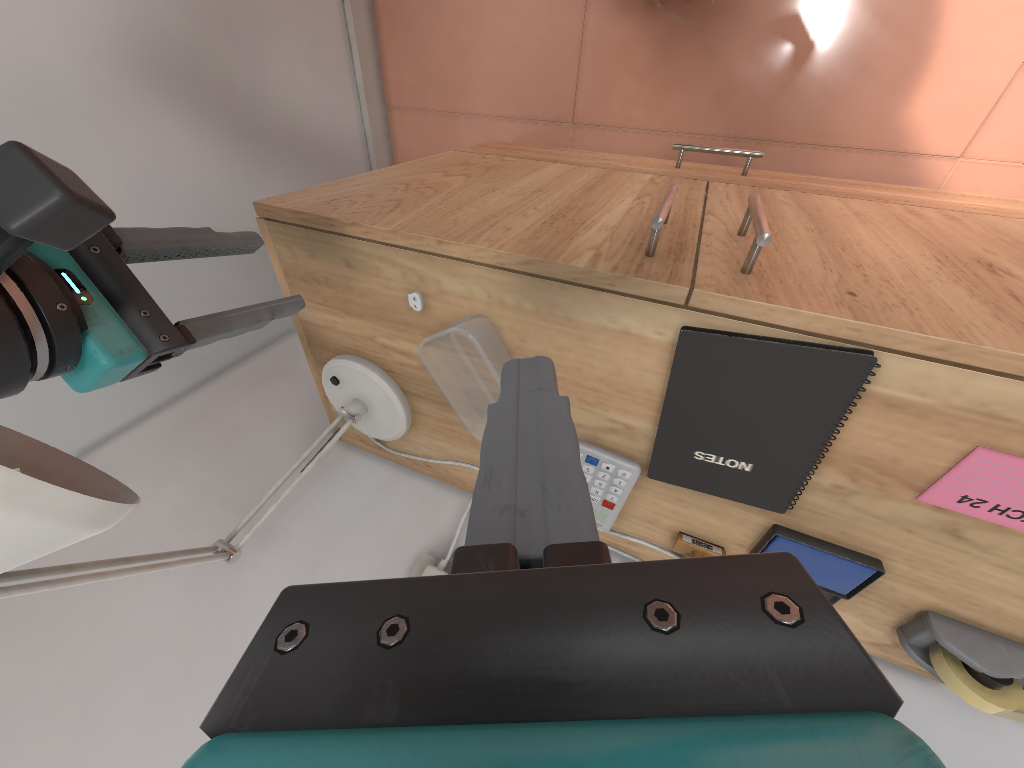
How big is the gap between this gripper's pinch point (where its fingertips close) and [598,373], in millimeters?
286

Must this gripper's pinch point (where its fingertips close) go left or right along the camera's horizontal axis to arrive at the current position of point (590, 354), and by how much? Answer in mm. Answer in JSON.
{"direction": "right", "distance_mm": 80}

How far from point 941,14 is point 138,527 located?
162.7 cm

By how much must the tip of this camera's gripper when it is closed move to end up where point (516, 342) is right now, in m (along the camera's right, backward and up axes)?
(-0.002, -0.293, 0.046)

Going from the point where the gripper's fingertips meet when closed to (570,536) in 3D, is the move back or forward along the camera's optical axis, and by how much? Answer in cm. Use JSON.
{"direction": "back", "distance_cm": 9.1}

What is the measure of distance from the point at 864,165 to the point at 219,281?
1.441m

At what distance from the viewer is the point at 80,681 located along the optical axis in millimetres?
471

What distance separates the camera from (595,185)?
65.7 centimetres

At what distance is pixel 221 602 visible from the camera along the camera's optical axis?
0.545m

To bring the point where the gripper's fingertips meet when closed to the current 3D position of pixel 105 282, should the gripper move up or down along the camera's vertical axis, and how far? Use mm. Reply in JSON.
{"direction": "up", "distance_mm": 48}

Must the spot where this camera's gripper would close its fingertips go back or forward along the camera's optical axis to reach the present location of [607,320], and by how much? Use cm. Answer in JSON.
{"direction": "forward", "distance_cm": 23.0}

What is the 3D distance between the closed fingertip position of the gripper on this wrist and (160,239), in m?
0.251

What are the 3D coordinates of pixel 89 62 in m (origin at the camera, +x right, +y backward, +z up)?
(-0.665, -0.609, 0.506)

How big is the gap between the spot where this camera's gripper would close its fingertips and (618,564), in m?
0.114

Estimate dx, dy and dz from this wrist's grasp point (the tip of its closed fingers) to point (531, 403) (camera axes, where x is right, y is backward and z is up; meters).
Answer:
(-0.001, 0.040, -0.010)

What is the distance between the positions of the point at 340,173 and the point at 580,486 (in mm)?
1285

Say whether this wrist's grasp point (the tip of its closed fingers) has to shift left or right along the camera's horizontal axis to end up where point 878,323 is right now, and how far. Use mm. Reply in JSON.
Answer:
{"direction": "right", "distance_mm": 287}

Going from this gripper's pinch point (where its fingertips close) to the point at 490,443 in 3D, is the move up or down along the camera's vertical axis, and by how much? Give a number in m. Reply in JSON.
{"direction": "down", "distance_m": 0.021}

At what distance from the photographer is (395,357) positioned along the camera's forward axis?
0.566 metres

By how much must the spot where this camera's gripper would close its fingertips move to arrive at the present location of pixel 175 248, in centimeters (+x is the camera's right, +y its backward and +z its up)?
(-22.2, -7.8, 8.2)
